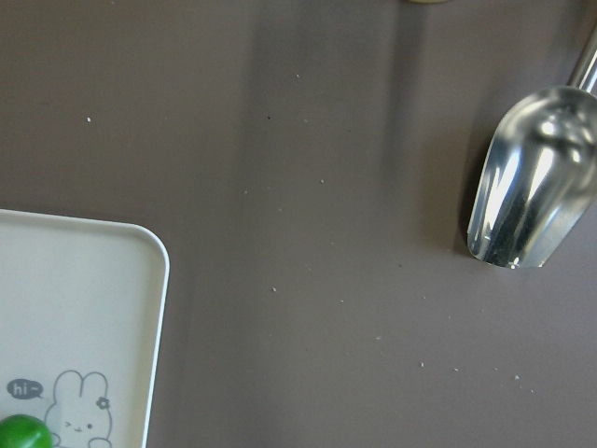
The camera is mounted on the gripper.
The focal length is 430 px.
(1) does the spot at (106, 182) sit further than 200 mm away from the lens
Solution: Yes
(2) How much distance lies between the spot at (466, 357) and the spot at (546, 59), point to point, in millimeters?
Solution: Around 269 mm
(3) Estimate depth: the spot at (546, 59). I need it in millimeters.
Solution: Around 378 mm
